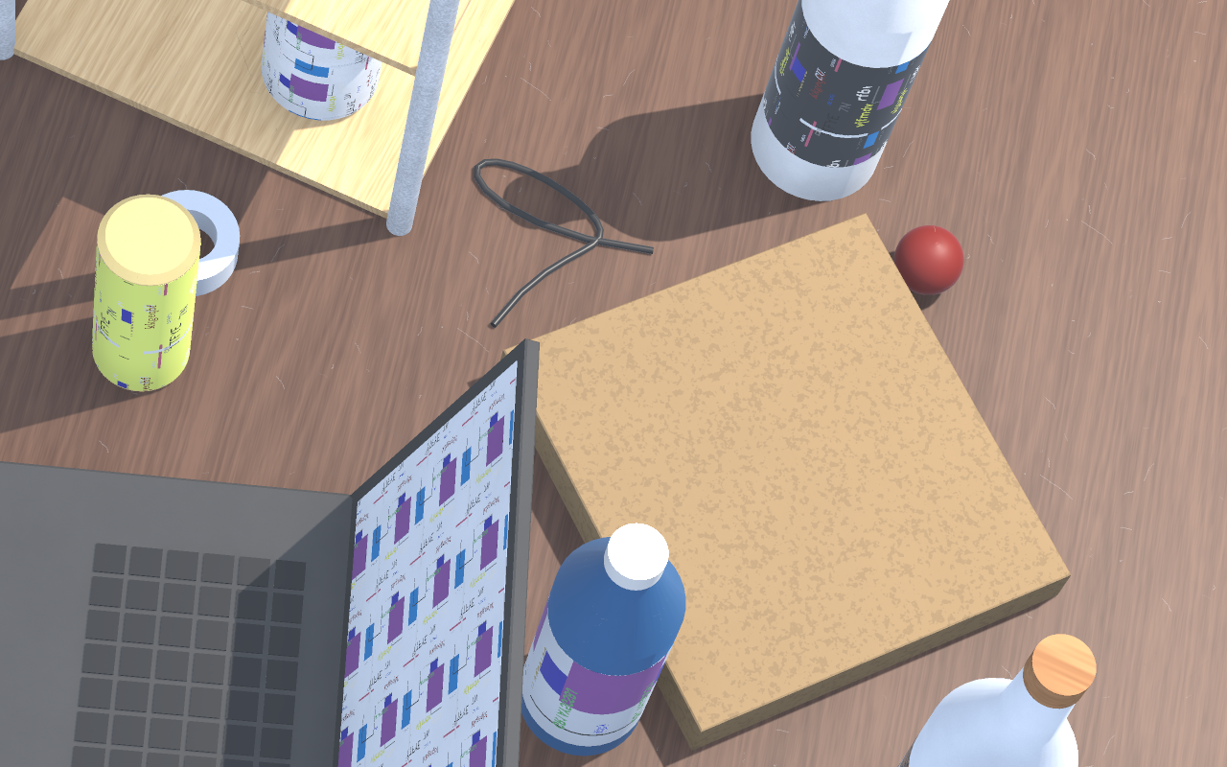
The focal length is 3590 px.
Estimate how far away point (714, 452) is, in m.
1.958
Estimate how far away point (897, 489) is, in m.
1.965
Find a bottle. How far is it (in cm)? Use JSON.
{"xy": [602, 641], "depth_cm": 177.4}
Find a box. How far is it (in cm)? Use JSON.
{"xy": [791, 474], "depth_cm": 195.9}
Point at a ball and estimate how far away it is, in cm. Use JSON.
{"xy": [929, 259], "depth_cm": 202.3}
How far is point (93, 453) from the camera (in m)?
1.935
